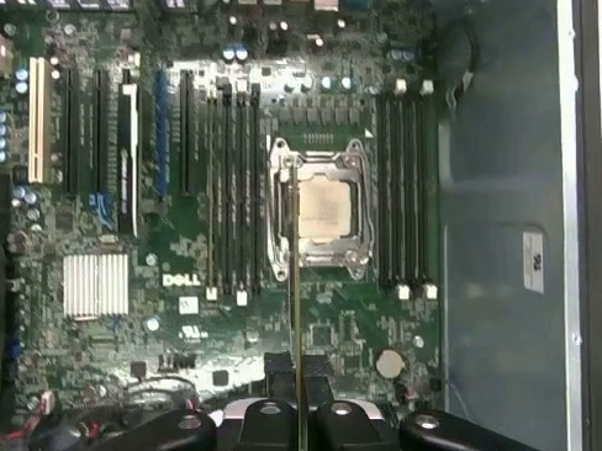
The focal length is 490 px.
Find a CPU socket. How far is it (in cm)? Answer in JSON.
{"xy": [333, 218], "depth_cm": 35.3}
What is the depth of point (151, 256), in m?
0.35
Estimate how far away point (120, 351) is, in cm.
34.5
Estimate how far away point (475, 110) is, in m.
0.32
